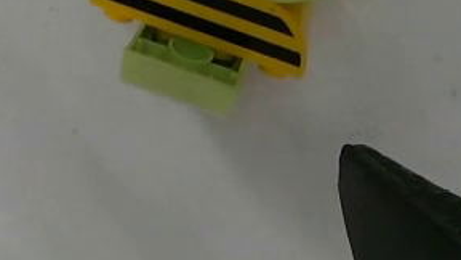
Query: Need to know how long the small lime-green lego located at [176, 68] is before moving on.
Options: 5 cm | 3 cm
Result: 3 cm
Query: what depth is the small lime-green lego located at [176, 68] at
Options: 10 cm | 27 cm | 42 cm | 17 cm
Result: 17 cm
